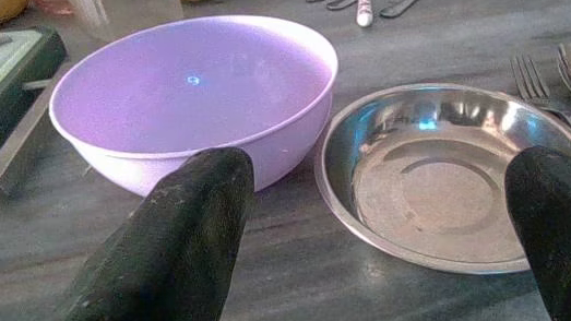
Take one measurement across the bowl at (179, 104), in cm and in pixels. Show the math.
Real size ≈ 12.8 cm
Edges: (49, 111), (330, 98)
Size in pixels = sqrt((330 - 49)^2 + (111 - 98)^2) = 281 px
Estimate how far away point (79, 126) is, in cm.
20.4
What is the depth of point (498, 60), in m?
0.354
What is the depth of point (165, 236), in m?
0.064
